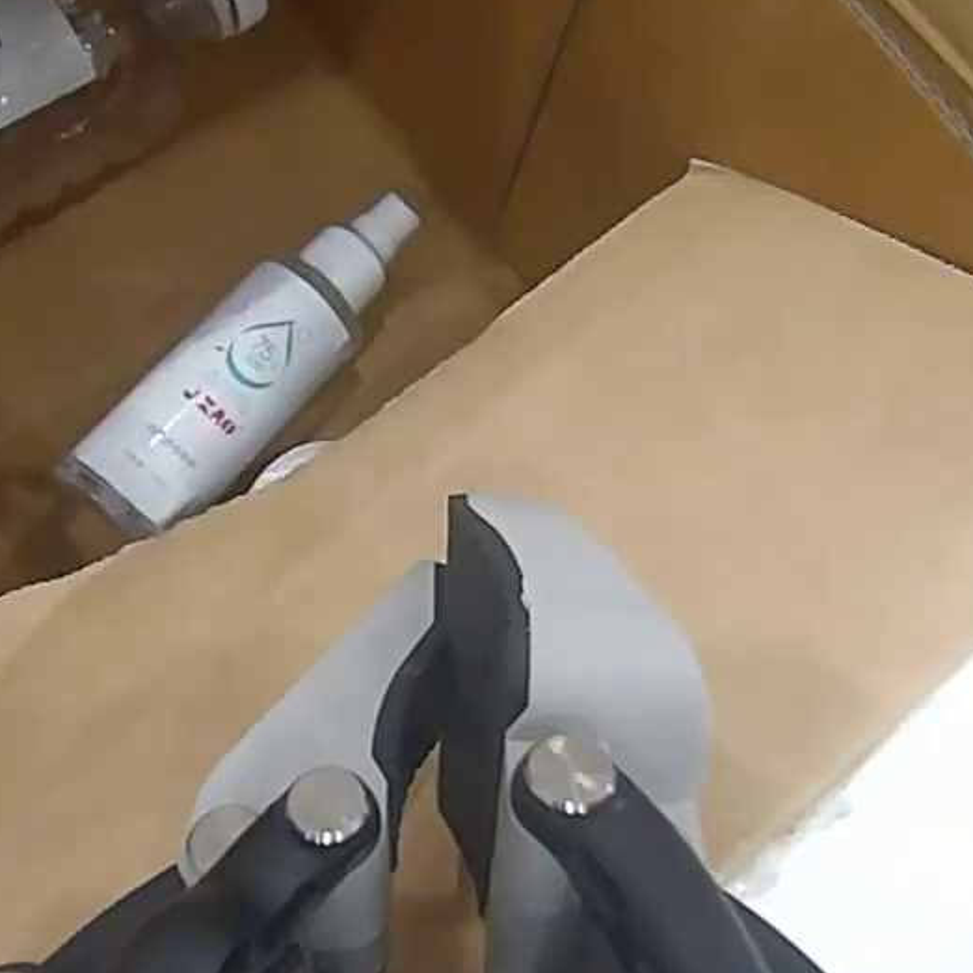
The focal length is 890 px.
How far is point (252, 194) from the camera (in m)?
0.298
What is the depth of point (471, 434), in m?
0.174
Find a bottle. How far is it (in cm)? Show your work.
Position in the image: (240, 376)
Endpoints: (210, 315), (302, 407)
Apparent size = sqrt((302 - 210)**2 + (407 - 315)**2) = 130 px
True size ~ 3.7 cm
Distance = focal length * true size / apparent size = 890 * 3.7 / 130 = 25.3 cm
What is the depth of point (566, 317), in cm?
18.5
